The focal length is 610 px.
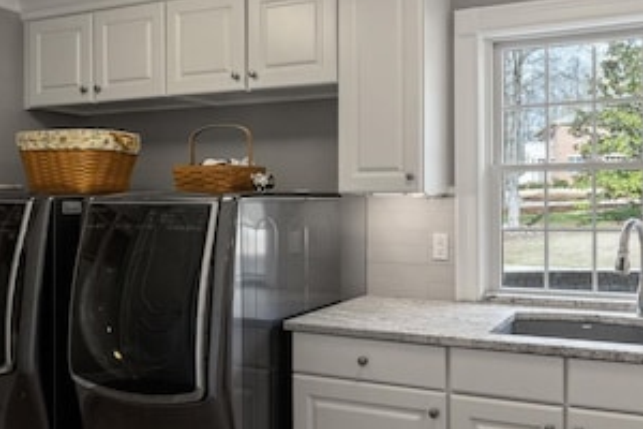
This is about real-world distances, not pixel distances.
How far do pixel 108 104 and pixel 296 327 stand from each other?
1718 mm

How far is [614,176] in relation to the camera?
237 cm

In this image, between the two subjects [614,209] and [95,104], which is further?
[95,104]

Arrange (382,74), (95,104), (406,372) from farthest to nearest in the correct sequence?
(95,104), (382,74), (406,372)

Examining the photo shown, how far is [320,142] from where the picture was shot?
9.49ft

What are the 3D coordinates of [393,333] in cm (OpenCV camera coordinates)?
(25, 40, 203)

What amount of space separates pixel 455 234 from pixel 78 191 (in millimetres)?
1607

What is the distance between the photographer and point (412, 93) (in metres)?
2.33

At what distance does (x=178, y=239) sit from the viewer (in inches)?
84.5

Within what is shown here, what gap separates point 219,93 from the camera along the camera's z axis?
284cm

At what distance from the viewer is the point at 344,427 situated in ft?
7.07

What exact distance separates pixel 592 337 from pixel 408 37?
1362 mm

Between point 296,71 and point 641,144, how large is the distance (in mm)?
1463

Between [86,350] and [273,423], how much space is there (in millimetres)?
701

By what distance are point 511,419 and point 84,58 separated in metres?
2.57

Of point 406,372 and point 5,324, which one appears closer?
point 406,372

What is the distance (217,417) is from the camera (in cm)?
207

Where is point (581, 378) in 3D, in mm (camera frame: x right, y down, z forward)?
(786, 493, 1720)

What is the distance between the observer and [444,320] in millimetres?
2173

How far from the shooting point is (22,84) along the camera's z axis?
133 inches

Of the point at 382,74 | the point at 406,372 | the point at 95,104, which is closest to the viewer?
the point at 406,372

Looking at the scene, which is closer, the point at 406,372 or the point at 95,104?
the point at 406,372

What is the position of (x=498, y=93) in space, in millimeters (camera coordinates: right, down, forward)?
(794, -537, 2592)
